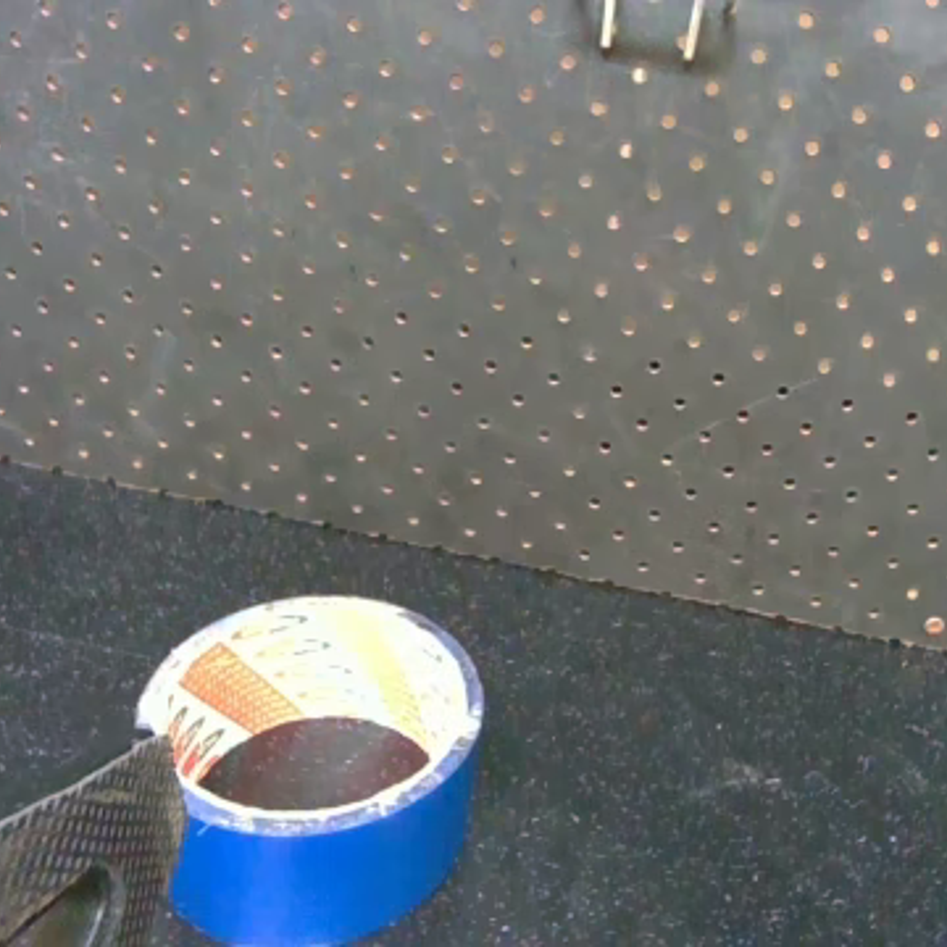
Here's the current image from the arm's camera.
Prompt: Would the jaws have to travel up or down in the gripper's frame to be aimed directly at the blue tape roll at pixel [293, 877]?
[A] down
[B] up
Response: A

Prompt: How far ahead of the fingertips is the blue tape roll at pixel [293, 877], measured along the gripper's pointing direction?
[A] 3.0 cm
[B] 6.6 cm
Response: B

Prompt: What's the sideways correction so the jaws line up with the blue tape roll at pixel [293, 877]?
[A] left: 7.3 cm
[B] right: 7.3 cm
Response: A

